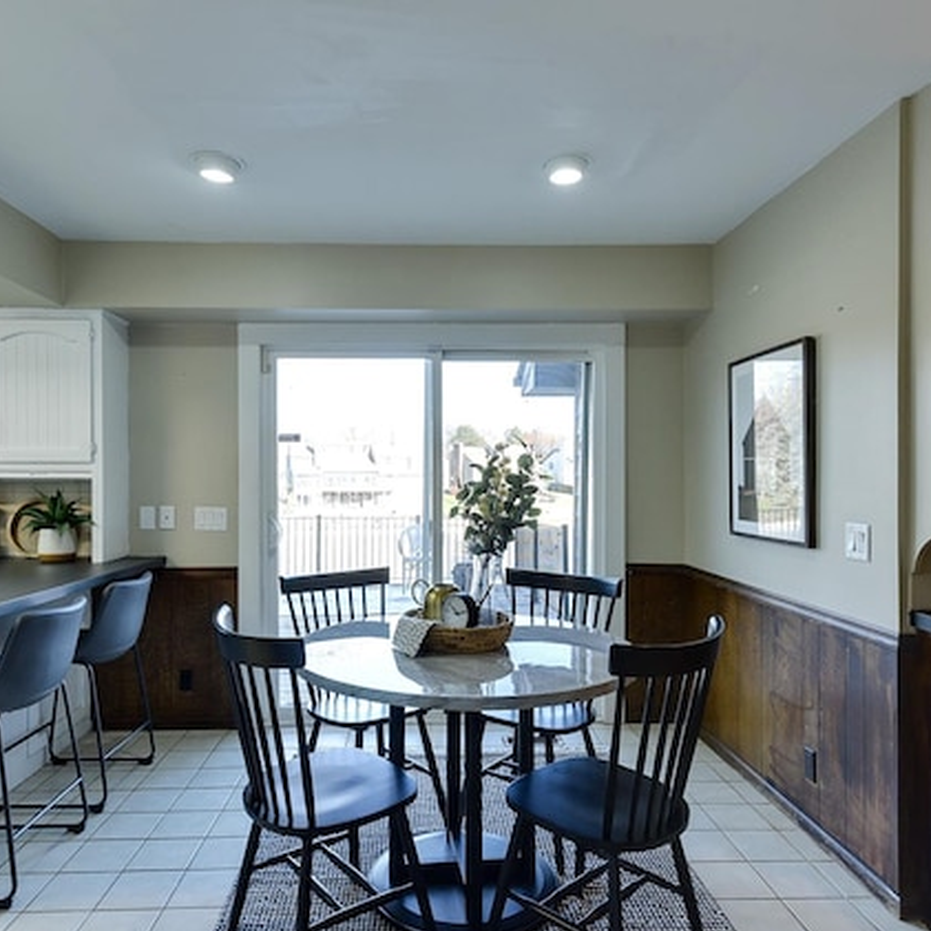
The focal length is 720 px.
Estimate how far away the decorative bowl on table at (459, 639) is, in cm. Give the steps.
Edge pixels: (420, 646), (513, 629)
Actual size ≈ 28.1 cm
Size in the image = √((513 - 420)² + (646 - 629)²) = 95 px
Distance = focal length · actual size / size in the image = 720 · 28.1 / 95 = 213.0 cm
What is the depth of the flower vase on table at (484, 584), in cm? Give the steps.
Edge pixels: (490, 552), (475, 626)
Actual size ≈ 25.0 cm
Size in the image = √((490 - 475)² + (626 - 552)²) = 76 px
Distance = focal length · actual size / size in the image = 720 · 25.0 / 76 = 236.8 cm
